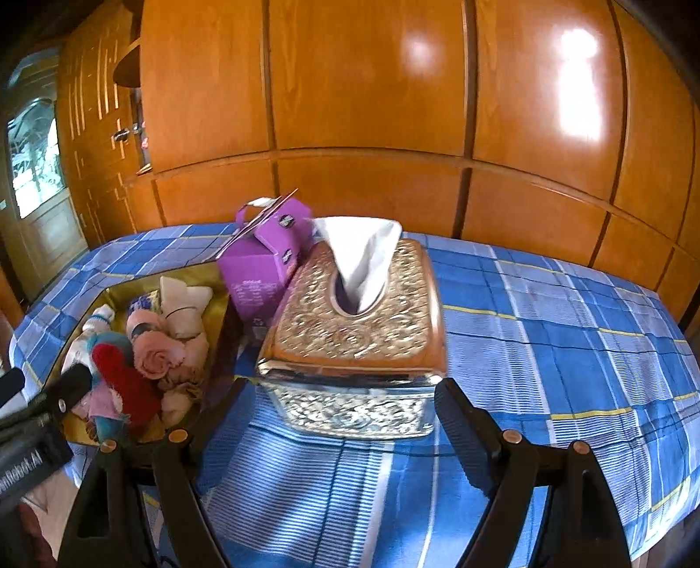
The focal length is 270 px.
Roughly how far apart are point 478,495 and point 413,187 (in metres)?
0.50

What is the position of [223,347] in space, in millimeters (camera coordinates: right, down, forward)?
(-118, 57, 227)

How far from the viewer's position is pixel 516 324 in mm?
315

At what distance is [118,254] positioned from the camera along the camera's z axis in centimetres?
53.0

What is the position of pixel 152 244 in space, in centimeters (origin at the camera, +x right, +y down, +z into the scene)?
(-49.9, -11.1, 54.8)

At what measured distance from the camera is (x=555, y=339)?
29.0 cm

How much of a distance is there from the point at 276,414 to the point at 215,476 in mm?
165

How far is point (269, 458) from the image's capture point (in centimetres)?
17.9

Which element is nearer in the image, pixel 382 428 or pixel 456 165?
pixel 382 428

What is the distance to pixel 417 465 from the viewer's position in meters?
0.17

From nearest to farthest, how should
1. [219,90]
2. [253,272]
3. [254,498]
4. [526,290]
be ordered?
[254,498], [253,272], [526,290], [219,90]

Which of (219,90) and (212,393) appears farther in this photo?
(219,90)

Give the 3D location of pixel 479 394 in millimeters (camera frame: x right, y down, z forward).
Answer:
(129, 107, 229)

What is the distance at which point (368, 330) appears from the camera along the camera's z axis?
160 millimetres

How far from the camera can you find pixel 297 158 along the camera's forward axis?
49.9cm

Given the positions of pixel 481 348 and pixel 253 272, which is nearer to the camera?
pixel 253 272

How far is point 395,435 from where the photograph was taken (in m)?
0.17

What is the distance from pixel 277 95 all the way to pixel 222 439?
0.56m

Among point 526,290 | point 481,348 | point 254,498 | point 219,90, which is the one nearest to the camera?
point 254,498

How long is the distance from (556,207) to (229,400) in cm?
64.2

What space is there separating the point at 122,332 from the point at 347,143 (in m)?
0.51

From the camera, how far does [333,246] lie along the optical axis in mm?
189

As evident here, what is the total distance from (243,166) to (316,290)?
0.47 meters
